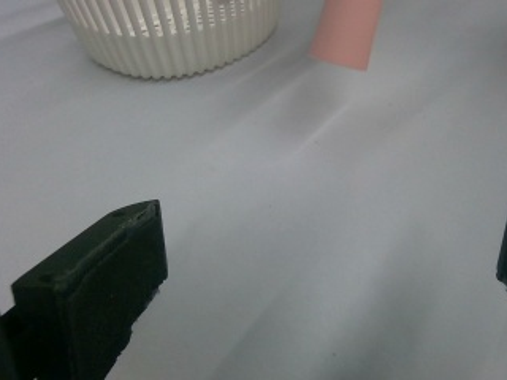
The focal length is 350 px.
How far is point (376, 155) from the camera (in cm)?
19.6
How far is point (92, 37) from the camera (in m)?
0.208
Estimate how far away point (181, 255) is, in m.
0.151
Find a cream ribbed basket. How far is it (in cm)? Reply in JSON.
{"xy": [152, 38], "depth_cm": 20.1}
